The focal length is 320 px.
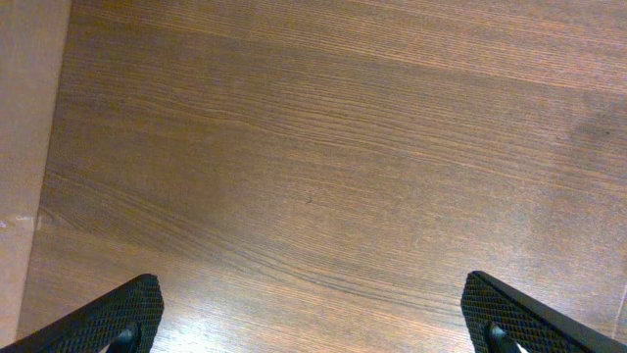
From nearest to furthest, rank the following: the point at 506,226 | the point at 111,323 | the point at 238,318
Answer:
the point at 111,323 → the point at 506,226 → the point at 238,318

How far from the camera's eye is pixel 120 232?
1.326 feet

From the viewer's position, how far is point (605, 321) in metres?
0.326

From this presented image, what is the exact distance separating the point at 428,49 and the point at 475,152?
4.96 inches

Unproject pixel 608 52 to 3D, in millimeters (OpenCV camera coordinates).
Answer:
(307, -130, 329)

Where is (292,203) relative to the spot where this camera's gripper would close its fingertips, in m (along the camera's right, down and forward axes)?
(-0.026, -0.003, 0.278)

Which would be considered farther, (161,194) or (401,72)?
(161,194)

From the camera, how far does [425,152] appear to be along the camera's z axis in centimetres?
35.4

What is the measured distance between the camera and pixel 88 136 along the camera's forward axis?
0.413m

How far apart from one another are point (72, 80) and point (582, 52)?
61.0 centimetres

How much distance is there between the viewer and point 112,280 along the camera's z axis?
40.4 cm

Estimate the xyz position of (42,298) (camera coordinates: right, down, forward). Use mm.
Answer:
(-362, 161, 418)

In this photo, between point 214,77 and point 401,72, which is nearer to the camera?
point 401,72

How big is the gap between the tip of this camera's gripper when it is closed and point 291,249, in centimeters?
28.3

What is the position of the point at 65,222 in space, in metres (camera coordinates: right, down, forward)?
(-0.330, 0.059, 0.415)

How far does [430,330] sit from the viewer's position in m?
0.350

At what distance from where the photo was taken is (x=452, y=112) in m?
0.350

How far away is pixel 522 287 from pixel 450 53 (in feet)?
0.874

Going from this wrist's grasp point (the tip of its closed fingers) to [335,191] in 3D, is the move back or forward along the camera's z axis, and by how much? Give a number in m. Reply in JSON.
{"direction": "forward", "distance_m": 0.272}

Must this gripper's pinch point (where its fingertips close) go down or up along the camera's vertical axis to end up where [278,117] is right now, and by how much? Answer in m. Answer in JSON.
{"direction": "up", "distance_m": 0.105}

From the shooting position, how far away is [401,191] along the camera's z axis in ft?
1.171

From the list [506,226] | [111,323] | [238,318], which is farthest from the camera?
[238,318]

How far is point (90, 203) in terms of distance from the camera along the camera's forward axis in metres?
0.411

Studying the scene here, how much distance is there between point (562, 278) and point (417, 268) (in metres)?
0.149

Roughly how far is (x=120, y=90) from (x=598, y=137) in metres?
0.559

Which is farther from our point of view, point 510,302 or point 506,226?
point 506,226

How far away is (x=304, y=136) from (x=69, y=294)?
14.64 inches
